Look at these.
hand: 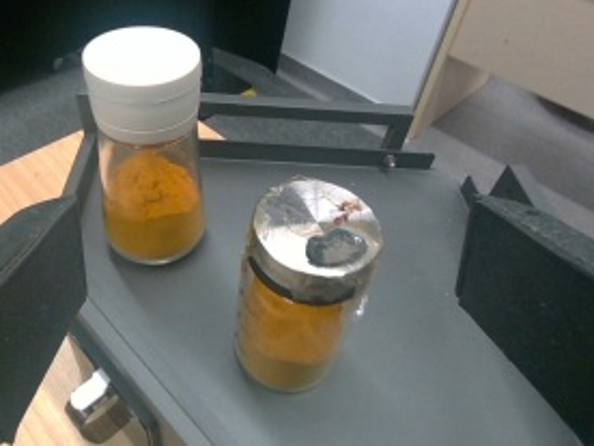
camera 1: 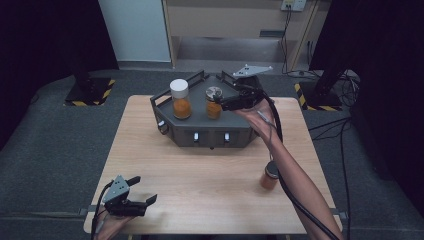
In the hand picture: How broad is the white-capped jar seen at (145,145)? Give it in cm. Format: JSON {"answer_cm": 5.1}
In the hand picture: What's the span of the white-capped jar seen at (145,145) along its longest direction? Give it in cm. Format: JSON {"answer_cm": 14.1}
